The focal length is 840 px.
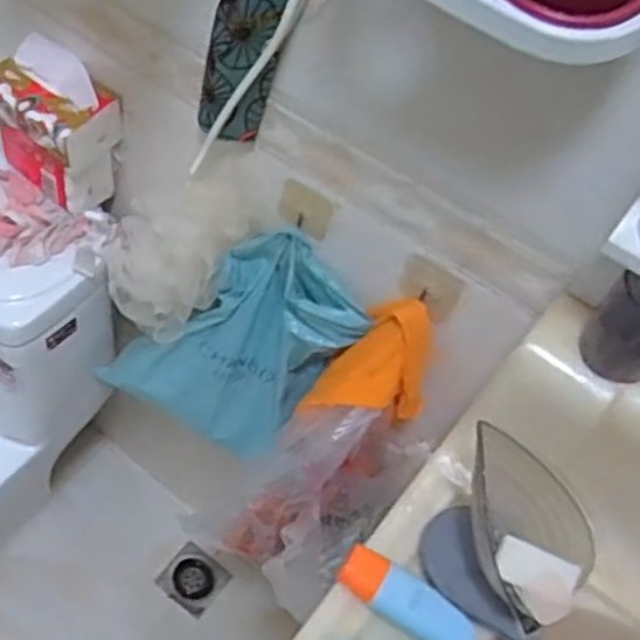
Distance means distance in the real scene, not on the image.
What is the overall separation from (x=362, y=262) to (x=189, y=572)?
34.78 inches

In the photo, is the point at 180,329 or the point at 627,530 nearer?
the point at 627,530

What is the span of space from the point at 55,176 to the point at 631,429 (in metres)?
0.656

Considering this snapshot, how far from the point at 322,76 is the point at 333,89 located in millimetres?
15

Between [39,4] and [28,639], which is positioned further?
[28,639]

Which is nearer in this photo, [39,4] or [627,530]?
[627,530]

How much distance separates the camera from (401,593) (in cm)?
68.6

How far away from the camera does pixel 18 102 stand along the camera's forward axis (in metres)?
0.884

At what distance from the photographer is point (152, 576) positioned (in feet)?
4.907

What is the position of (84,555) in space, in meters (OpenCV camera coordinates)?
(-0.434, 0.433, 1.485)

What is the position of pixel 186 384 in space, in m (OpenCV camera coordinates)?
(-0.165, 0.079, 1.003)

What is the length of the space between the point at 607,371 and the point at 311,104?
33.7cm

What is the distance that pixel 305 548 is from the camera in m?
0.878

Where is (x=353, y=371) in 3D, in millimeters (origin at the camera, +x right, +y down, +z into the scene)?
(30, 54, 884)

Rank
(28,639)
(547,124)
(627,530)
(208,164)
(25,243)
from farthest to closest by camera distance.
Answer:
(28,639) → (25,243) → (208,164) → (627,530) → (547,124)

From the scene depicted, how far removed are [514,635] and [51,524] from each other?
1.018 m

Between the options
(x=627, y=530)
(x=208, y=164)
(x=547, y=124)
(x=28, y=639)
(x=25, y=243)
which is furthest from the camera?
(x=28, y=639)

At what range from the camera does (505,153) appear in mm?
684

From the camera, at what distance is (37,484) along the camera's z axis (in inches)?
57.81

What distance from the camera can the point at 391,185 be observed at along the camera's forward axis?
30.77 inches

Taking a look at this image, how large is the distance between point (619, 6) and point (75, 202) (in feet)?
2.208

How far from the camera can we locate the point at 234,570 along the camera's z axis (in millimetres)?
1511

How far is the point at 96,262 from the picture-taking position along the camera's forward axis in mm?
975
